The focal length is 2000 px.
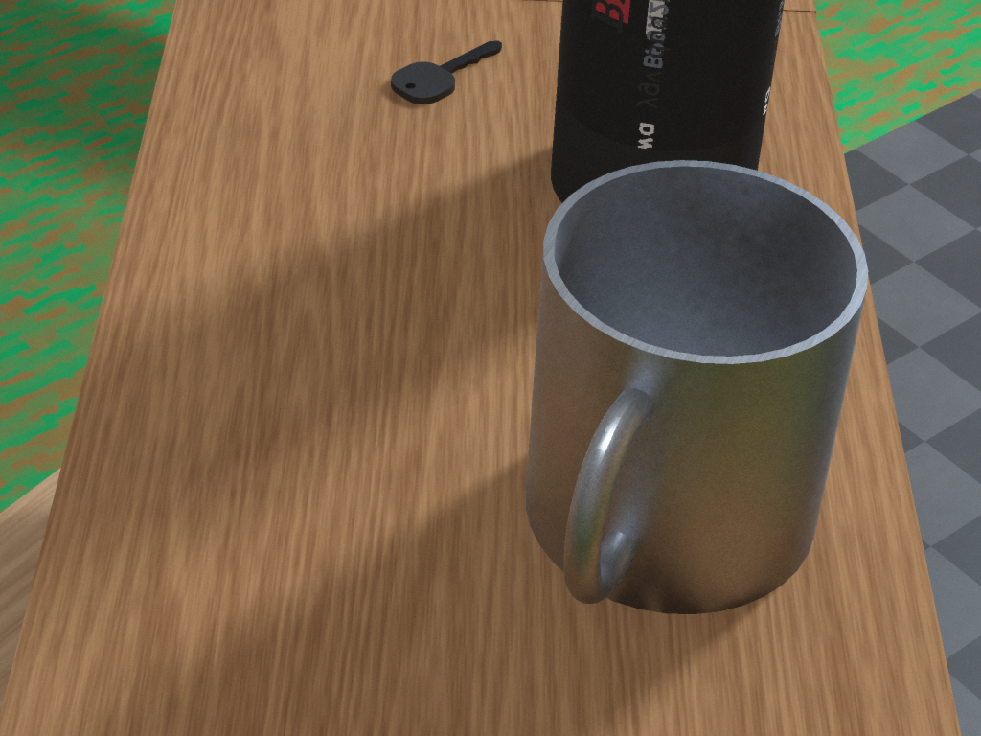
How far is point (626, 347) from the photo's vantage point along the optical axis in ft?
1.72

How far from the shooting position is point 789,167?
2.472 feet

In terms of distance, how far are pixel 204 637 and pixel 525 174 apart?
0.808 ft

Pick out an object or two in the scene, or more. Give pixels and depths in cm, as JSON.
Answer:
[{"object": "mug", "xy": [683, 416], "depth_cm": 53.3}]

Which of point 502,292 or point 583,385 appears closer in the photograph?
point 583,385

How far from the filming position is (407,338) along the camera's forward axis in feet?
2.20

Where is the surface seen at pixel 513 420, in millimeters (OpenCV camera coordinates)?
(7, 17, 644)

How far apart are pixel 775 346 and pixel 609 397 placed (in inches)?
3.70

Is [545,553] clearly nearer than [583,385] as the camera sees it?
No

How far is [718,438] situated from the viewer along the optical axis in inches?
21.16

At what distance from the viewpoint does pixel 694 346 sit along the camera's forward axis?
2.066 feet

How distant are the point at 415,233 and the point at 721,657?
8.44 inches

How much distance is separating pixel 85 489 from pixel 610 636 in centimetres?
16.8

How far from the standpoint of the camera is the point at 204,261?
0.70 metres

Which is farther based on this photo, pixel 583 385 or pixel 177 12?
pixel 177 12

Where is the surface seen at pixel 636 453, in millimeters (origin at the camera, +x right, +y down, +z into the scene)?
(40, 23, 547)

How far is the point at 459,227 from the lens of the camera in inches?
28.28

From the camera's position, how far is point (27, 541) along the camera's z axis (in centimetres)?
96.6
